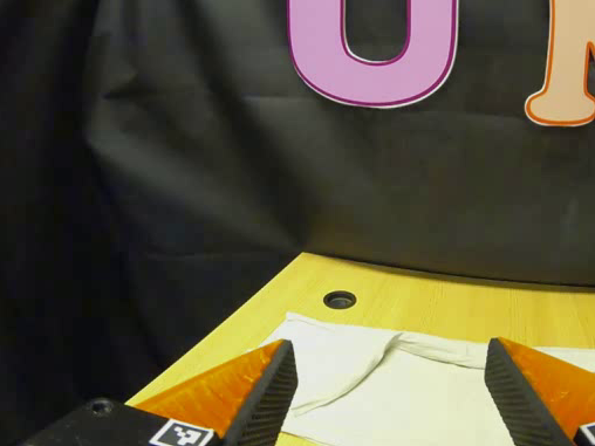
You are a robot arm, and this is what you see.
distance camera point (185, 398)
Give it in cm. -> Approx. 10.3 cm.
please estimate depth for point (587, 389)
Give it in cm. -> Approx. 7.9 cm.
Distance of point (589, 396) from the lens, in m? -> Approx. 0.075 m.
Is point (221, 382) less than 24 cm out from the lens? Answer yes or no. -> Yes.
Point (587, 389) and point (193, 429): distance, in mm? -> Approx. 113 mm.
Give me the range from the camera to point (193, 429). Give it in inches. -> Approx. 3.1 in.
